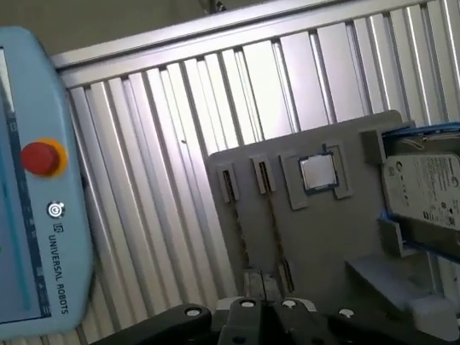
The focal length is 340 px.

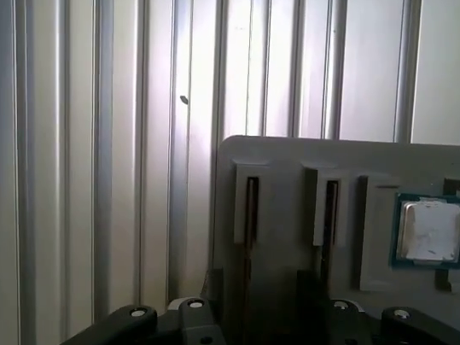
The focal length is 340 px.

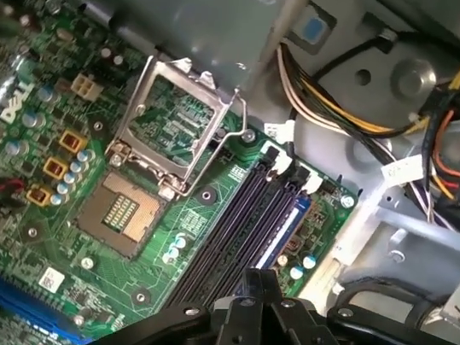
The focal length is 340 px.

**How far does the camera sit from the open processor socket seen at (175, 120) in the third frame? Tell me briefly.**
Its depth is about 7.9 inches.

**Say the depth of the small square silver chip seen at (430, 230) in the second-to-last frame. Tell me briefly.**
That's 6.4 inches.

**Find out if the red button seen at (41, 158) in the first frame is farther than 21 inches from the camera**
No.

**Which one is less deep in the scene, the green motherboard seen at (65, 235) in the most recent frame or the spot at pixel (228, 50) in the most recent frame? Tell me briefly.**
It's the spot at pixel (228, 50) in the most recent frame.

